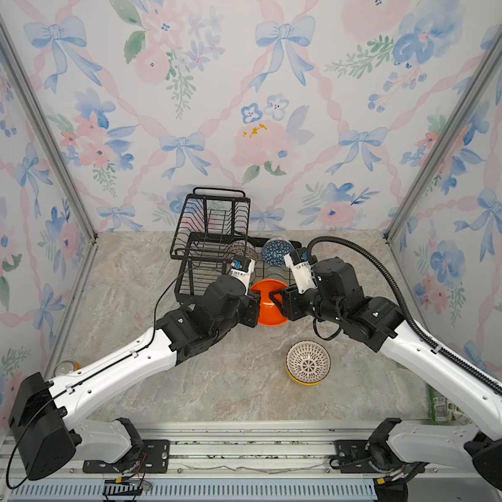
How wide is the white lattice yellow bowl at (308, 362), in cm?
12.4
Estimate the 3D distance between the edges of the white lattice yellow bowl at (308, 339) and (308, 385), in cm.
11.8
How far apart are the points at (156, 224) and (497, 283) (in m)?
1.07
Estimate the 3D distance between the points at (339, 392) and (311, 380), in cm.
9.8
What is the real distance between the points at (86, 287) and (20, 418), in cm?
70.3
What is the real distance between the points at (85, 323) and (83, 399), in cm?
61.4
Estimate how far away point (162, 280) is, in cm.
109.1
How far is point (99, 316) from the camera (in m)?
1.00
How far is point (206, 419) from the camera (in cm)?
81.1
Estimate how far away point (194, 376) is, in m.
0.88
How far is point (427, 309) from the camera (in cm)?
105.9
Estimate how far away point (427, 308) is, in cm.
105.7
